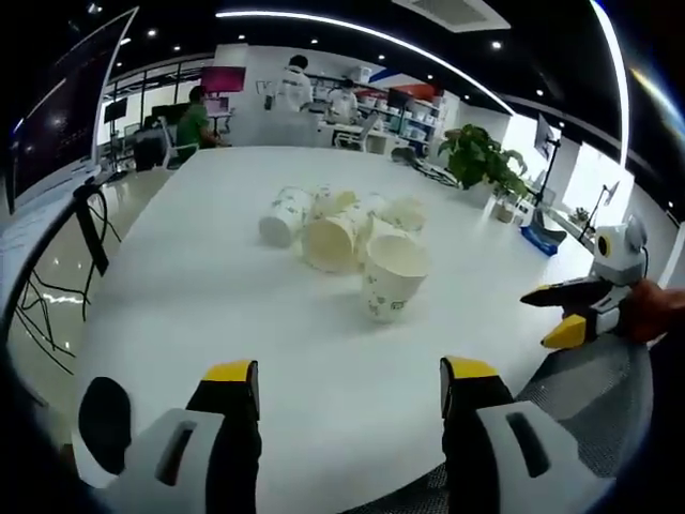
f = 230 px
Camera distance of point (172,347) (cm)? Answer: 16.9
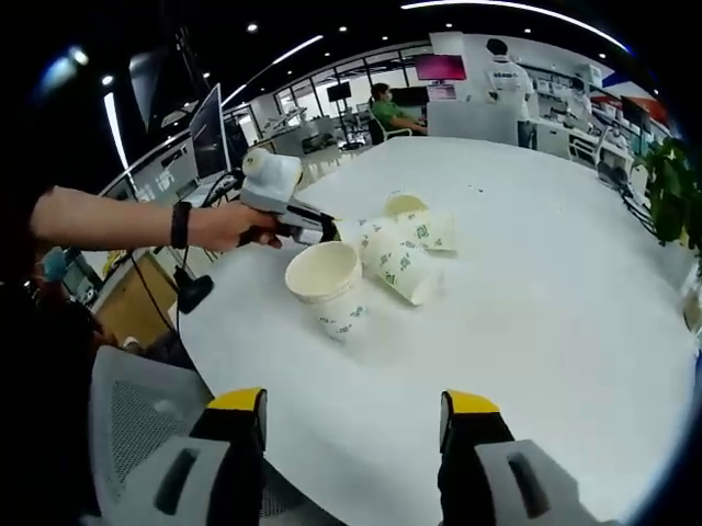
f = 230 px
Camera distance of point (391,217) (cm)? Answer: 32.6
